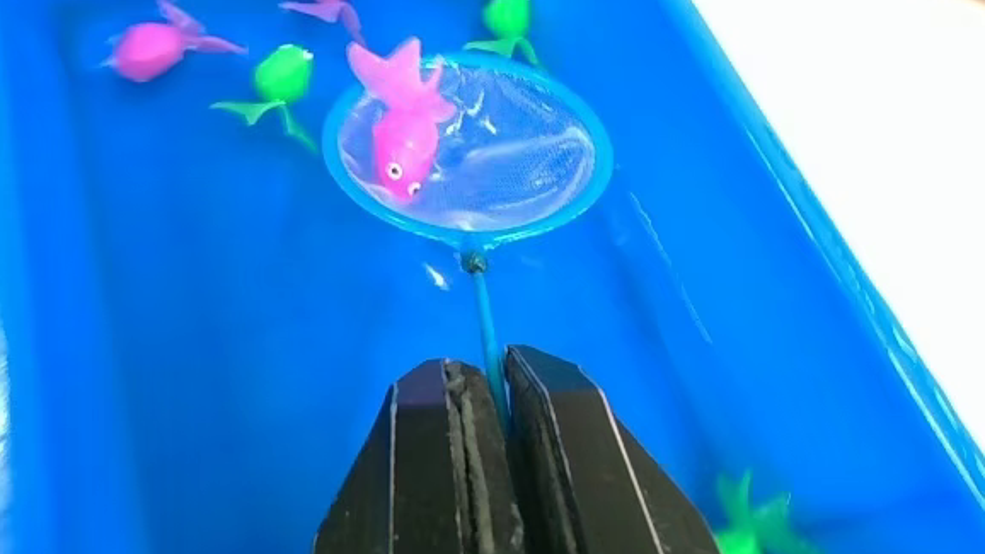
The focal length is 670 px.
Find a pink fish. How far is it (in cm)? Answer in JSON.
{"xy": [403, 135], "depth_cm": 17.3}
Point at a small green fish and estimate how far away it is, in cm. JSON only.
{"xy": [759, 530], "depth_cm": 18.6}
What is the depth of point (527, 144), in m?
0.178
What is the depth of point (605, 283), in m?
0.223
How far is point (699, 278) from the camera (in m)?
0.203
